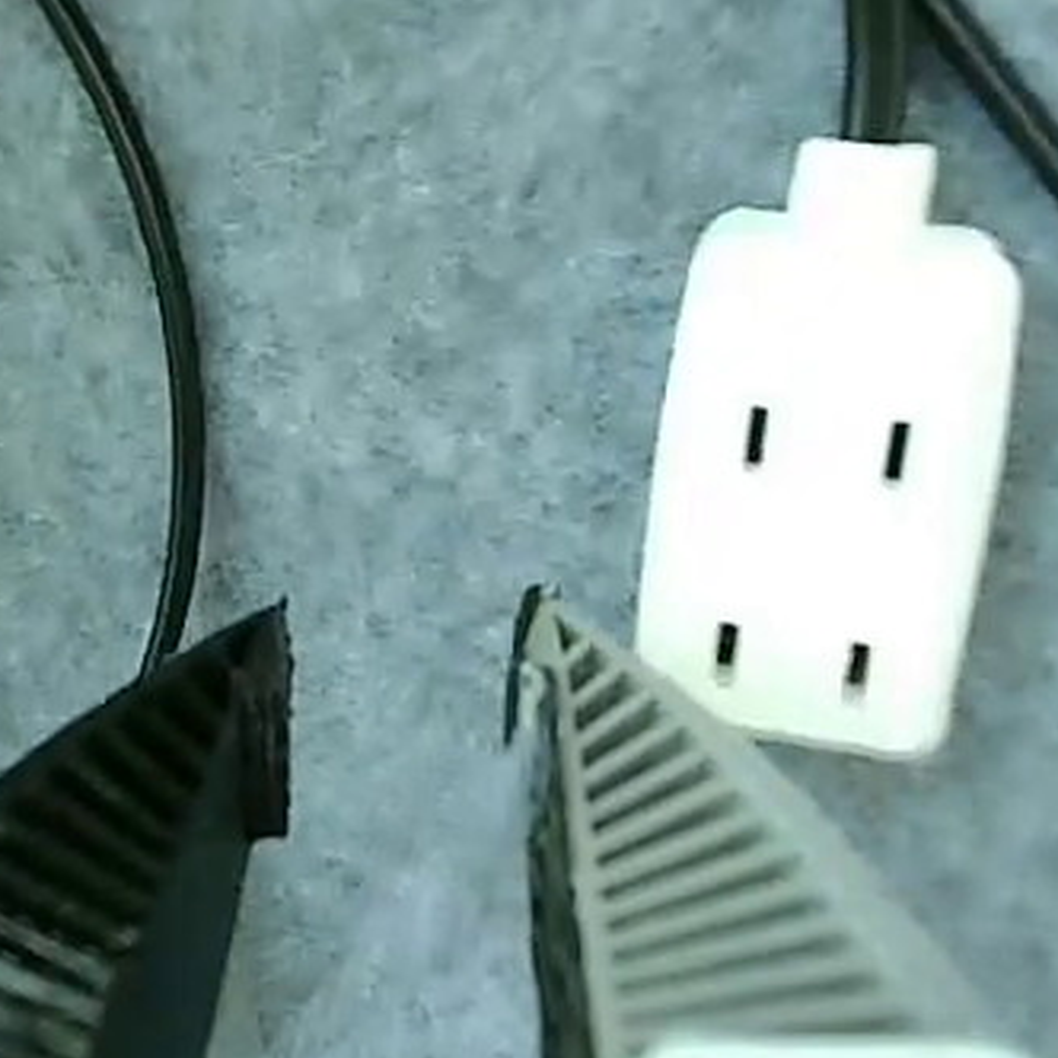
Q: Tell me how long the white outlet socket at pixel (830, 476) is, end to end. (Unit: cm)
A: 5 centimetres
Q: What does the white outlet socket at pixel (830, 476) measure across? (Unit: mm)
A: 29 millimetres
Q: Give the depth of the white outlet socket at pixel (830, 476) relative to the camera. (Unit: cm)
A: 13 centimetres
